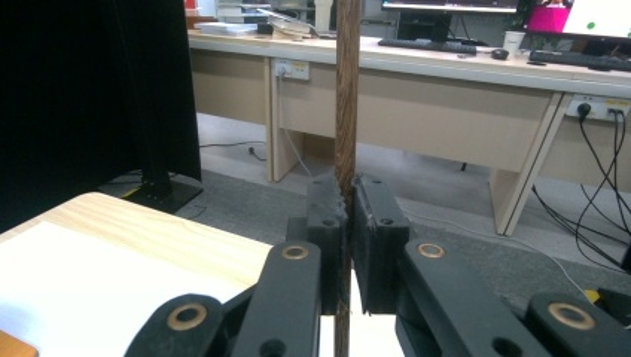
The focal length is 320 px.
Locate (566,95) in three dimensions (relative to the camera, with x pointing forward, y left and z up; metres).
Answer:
(1.164, -0.909, 0.302)

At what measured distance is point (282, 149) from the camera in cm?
181.1

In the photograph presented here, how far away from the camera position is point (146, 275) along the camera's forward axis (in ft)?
1.154

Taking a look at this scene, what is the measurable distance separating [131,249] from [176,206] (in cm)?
123.8

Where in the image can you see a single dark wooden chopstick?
(346, 89)

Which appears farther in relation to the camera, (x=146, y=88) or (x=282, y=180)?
(x=282, y=180)

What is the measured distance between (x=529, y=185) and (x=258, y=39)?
137.4 centimetres

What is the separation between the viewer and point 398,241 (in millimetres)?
76

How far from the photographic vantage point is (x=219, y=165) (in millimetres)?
1995

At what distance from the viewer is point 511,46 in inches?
53.93

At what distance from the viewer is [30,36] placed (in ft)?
3.524

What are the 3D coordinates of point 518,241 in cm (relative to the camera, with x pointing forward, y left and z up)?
(147.3, -93.0, -28.7)

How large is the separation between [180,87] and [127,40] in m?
0.242

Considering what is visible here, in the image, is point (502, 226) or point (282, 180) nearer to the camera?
point (502, 226)

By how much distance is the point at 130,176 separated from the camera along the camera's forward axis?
1.730 m

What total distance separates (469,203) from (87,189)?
187.6cm

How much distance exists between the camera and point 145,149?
56.99 inches

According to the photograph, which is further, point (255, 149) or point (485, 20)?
point (255, 149)
